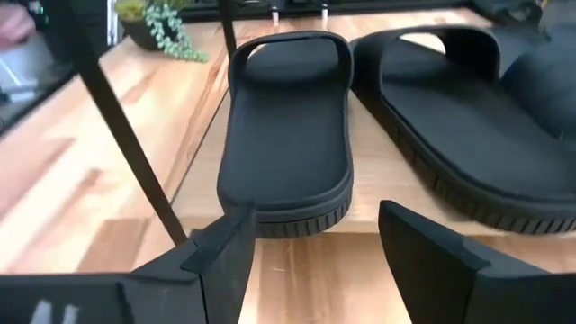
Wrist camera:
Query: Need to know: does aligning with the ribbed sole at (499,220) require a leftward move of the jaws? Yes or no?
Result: no
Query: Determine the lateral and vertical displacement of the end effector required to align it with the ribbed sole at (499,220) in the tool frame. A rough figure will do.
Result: Move 9cm to the right and 2cm down.
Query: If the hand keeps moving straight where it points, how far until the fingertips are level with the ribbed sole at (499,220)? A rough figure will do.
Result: About 3cm along the axis.
